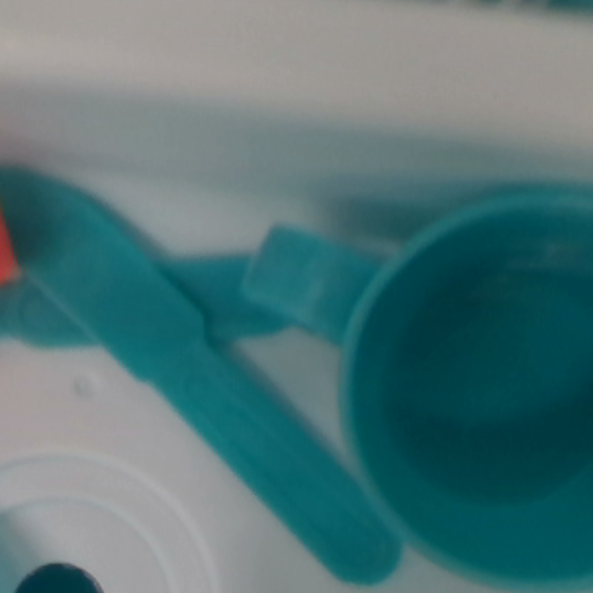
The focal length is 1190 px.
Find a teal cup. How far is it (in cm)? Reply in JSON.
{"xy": [550, 359], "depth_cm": 20.9}
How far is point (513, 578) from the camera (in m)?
0.171
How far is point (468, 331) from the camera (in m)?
0.210
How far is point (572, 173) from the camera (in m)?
0.166
